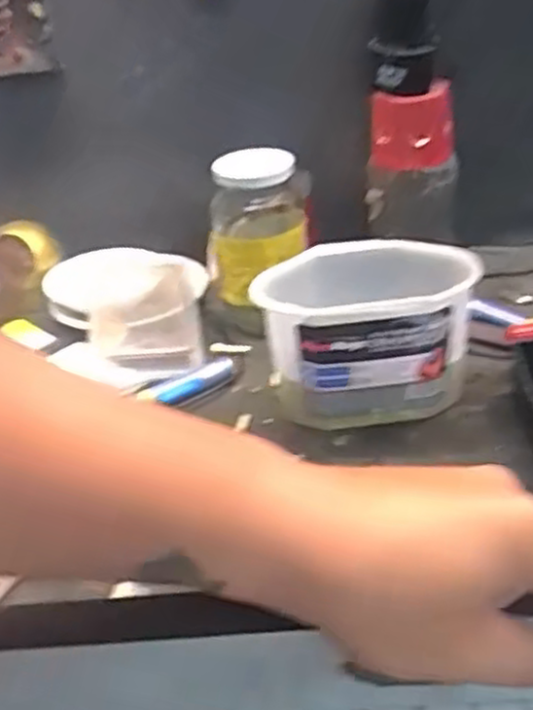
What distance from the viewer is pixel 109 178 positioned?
28.28 inches

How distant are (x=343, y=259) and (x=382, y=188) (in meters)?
0.162

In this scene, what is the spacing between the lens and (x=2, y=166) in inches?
27.62

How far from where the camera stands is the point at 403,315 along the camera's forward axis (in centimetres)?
47.5

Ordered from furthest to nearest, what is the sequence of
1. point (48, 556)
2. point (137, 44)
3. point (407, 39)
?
point (137, 44), point (407, 39), point (48, 556)

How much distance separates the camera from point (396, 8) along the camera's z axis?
1.961 feet

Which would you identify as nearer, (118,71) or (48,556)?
(48,556)

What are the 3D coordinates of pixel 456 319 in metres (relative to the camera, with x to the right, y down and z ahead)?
(0.124, -0.023, 0.497)

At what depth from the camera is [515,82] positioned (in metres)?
0.679

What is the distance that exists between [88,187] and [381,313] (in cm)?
36.4

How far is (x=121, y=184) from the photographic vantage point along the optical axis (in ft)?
2.364

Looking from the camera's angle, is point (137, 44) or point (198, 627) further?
point (137, 44)

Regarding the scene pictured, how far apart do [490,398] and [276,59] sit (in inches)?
13.30

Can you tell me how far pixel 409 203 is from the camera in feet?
2.163

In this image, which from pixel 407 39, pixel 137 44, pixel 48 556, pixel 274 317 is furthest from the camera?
pixel 137 44

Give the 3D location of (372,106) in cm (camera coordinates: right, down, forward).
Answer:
(8.8, -20.6, 64.2)

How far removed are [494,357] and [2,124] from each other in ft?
1.517

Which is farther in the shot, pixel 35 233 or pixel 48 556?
pixel 35 233

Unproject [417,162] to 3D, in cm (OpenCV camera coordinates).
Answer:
(12.6, -16.0, 64.4)

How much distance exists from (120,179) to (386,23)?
0.890 ft

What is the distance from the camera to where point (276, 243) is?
60.3 centimetres

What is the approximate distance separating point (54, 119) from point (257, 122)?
17.7cm

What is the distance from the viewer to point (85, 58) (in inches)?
26.60
